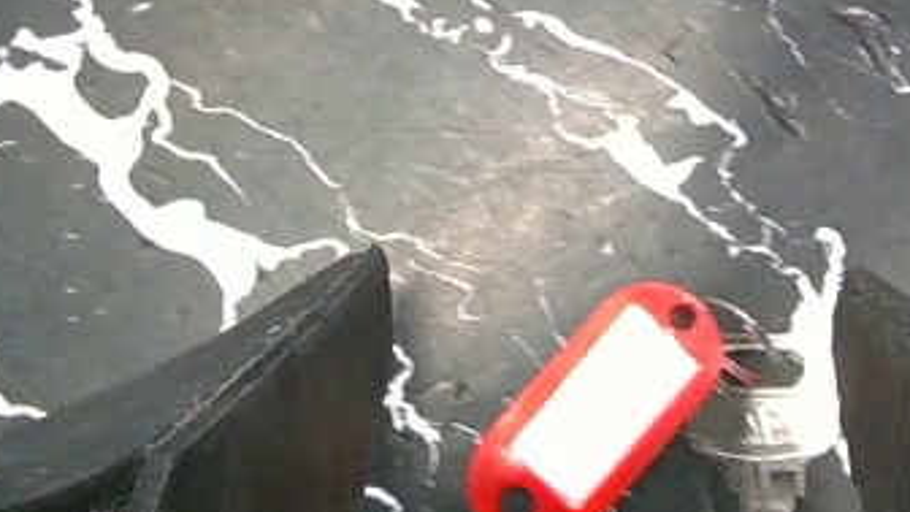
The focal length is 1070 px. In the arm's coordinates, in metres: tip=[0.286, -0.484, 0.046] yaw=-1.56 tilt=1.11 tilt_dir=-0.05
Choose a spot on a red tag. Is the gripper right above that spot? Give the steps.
Red tag: pixel (572, 440)
Where the gripper would land: (583, 301)
Gap right in the image ≈ -0.001 m
Gap up in the image ≈ -0.022 m
Image right, in the arm's axes = (cos(yaw), sin(yaw)) = (cos(-1.56), sin(-1.56)) = (0.011, -1.000)
Image up, in the arm's axes = (-sin(yaw), cos(yaw)) = (1.000, 0.011)
Move = gap right · image right + gap up · image up = -0.001 · (0.011, -1.000) + (-0.022) · (1.000, 0.011) = (-0.022, 0.001) m
New position = tip + move = (0.286, -0.484) + (-0.022, 0.001) = (0.264, -0.483) m
Length of the move = √((-0.022)² + 0.001²) = 0.022 m
Lined up (within 0.02 m)? 0.022 ≥ 0.02, so no
